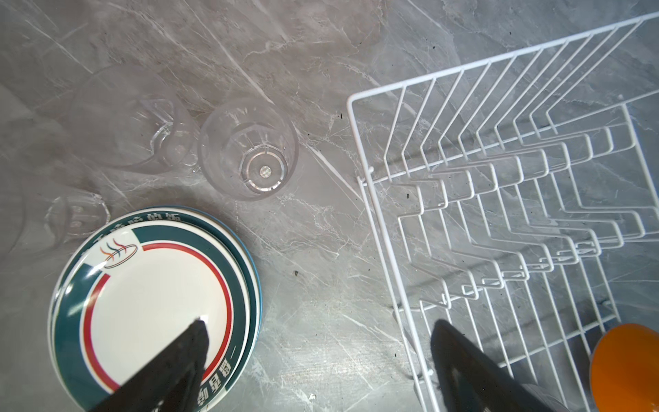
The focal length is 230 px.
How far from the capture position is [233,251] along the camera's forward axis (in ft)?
0.79

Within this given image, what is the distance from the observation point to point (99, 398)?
0.22m

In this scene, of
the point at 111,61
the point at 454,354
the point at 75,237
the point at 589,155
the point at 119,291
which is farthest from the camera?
the point at 589,155

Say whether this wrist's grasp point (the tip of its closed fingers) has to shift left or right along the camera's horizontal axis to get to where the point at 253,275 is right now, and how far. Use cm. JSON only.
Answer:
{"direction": "left", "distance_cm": 6.9}

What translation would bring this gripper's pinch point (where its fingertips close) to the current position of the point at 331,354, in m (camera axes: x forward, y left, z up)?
(0.176, -0.012, -0.116)

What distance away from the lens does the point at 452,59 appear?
317 mm

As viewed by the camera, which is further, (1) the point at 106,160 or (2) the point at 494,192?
(2) the point at 494,192

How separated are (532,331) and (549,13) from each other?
1.369 ft

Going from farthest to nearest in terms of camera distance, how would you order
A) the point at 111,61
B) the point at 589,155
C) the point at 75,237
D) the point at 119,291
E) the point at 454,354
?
the point at 589,155
the point at 111,61
the point at 75,237
the point at 119,291
the point at 454,354

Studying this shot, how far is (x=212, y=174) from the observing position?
0.912ft

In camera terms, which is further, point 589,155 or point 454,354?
point 589,155

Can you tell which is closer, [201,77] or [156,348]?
[156,348]

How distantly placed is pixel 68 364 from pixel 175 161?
0.21 m

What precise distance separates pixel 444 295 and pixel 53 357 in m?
0.41

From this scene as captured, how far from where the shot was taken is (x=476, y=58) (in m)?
0.32

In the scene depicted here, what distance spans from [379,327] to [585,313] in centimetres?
27.1

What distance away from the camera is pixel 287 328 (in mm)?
269

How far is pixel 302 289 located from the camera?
27.4 centimetres

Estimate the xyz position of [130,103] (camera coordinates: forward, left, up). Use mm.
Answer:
(279, 230, 111)

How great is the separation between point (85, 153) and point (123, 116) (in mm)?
59

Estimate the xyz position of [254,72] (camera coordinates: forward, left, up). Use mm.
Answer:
(294, 84, 154)

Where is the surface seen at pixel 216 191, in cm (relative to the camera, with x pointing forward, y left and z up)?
(27.7, 12.5, 1.2)

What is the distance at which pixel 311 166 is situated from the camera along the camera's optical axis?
0.29 meters

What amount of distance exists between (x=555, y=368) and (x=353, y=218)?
0.31m

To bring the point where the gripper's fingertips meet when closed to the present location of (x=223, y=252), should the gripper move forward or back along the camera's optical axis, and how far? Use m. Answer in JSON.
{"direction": "forward", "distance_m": 0.138}

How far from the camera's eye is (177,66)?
0.29m

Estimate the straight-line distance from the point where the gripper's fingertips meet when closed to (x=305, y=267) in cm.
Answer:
18.5
